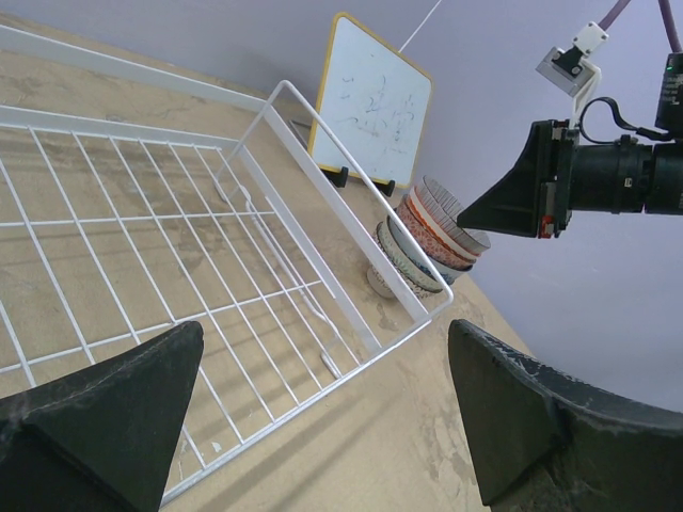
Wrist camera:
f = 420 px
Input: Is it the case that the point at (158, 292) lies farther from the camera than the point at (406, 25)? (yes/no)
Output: no
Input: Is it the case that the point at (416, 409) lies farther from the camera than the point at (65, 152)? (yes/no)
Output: yes
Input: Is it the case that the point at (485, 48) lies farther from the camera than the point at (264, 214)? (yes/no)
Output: yes
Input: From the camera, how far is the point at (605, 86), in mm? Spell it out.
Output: six hundred seventy-six millimetres
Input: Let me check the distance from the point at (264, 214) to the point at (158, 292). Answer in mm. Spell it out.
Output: one hundred ninety-eight millimetres
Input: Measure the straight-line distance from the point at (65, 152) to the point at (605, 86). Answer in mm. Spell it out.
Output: seven hundred sixty-six millimetres
